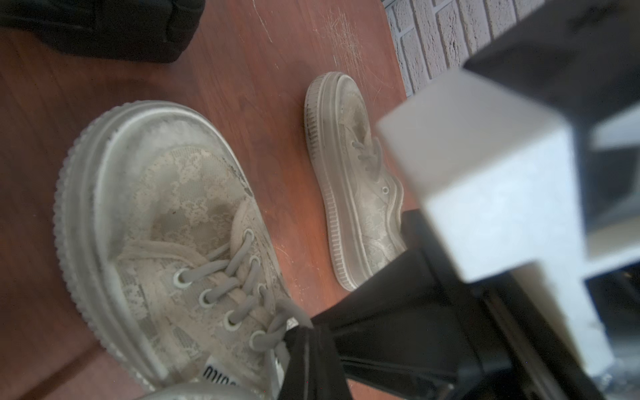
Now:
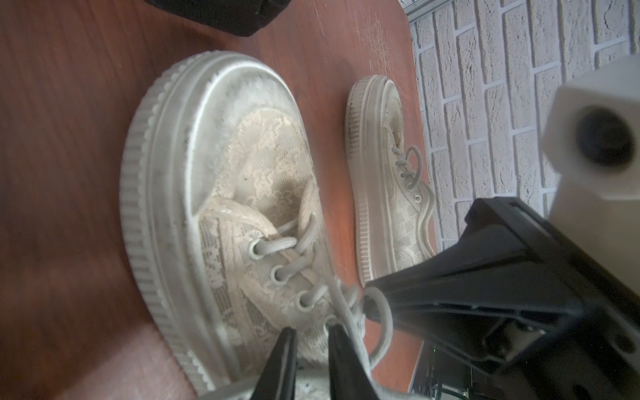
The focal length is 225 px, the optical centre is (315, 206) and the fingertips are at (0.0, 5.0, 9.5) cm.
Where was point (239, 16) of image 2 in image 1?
[148, 49]
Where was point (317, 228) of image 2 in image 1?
[254, 245]
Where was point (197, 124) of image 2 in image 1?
[101, 181]
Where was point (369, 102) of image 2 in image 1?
[324, 101]
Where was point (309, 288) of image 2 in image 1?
[235, 308]
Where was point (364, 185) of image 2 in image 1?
[329, 183]
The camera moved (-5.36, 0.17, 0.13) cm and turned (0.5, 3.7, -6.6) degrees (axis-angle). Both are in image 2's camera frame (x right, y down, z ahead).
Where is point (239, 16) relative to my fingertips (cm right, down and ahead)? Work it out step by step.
In image 1: (148, 49)
Lens distortion: small
With the camera's turn undone = (148, 49) rotated by (-0.5, -3.7, 6.6) degrees = (146, 25)
Disparity in x = 146 - 239 = -93 px
Pixels from centre = 146 - 315 = -169 px
Depth = (focal length * move right - pixels from centre * move ahead) / disparity = (225 * (-5.36) - (-169) * 0.13) / (-93) = (-1206 - (-21.97)) / (-93) = -1184.03 / (-93) = 12.7 cm
Right of the camera: about -4.3 cm
Down from the camera: about -10.1 cm
Offset = (right, down, depth) - fingertips = (-4.3, -10.1, 12.7) - (0.0, 5.0, 9.5) = (-4.3, -15.1, 3.2) cm
Is that point where the fingertips would close? no
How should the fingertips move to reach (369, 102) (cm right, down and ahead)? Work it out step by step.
In image 1: (324, 101)
Lens distortion: small
With the camera's turn undone = (324, 101) rotated by (-0.5, -3.7, 6.6) degrees = (321, 104)
Disparity in x = 321 - 369 = -48 px
Pixels from centre = 321 - 315 = 6 px
Depth = (focal length * move right - pixels from centre * move ahead) / disparity = (225 * (-5.36) - 6 * 0.13) / (-48) = (-1206 - 0.78) / (-48) = -1206.78 / (-48) = 25.1 cm
Right of the camera: about 6.1 cm
Down from the camera: about -10.9 cm
Offset = (right, down, depth) - fingertips = (6.1, -10.9, 25.1) - (0.0, 5.0, 9.5) = (6.1, -15.9, 15.6) cm
Is that point where the fingertips would close? no
